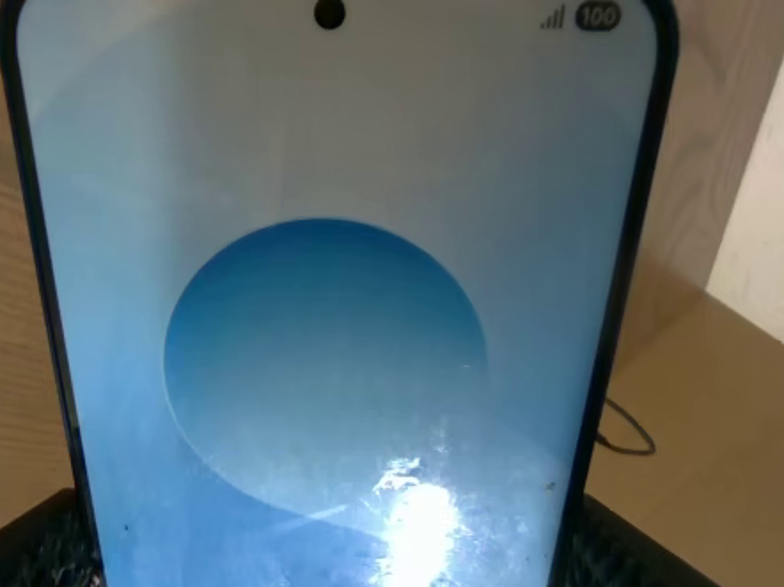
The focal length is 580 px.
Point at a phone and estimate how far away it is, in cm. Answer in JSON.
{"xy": [336, 176], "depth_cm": 7.2}
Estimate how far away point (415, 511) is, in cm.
8.8
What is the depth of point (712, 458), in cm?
80.9
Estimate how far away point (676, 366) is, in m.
0.87
